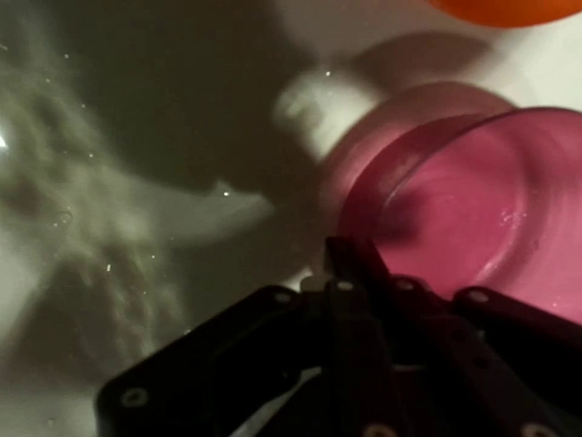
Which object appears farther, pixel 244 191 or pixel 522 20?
pixel 244 191

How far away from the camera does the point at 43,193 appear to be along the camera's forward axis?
16.4 cm

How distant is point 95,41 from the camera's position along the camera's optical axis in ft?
0.48

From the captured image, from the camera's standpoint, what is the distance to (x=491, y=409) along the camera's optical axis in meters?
0.08

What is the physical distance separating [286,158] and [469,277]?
96mm

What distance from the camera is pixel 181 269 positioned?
0.614ft

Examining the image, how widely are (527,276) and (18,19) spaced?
0.21 meters

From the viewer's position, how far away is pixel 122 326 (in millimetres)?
191

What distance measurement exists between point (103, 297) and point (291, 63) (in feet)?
0.40

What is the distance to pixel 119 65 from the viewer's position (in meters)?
0.15

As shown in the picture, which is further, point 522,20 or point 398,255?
point 398,255

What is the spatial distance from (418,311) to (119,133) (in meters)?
0.12

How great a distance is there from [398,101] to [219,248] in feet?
0.30

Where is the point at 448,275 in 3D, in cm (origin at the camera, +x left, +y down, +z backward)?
(-6.8, 2.4, -19.6)

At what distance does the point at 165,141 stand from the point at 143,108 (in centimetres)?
1.4

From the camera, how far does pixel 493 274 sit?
0.20 m

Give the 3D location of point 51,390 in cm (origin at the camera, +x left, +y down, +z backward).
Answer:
(9.9, 7.1, -17.8)

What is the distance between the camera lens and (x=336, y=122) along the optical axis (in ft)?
0.57

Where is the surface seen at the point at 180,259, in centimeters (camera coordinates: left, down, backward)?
(4.7, 1.7, -18.5)

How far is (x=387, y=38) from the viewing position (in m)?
0.17
